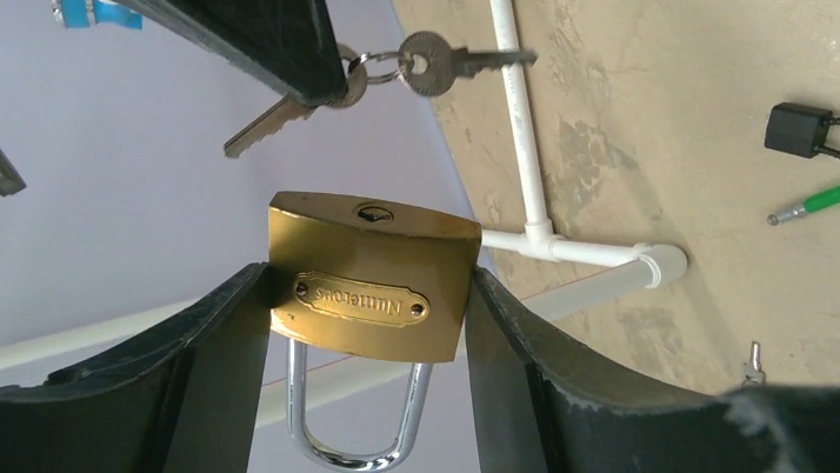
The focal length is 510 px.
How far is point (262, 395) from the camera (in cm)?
32.8
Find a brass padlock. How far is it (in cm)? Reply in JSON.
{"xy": [372, 258], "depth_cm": 13.1}
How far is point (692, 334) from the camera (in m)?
0.492
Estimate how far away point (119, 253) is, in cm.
67.4
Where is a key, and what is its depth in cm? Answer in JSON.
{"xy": [286, 111], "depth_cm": 13.7}
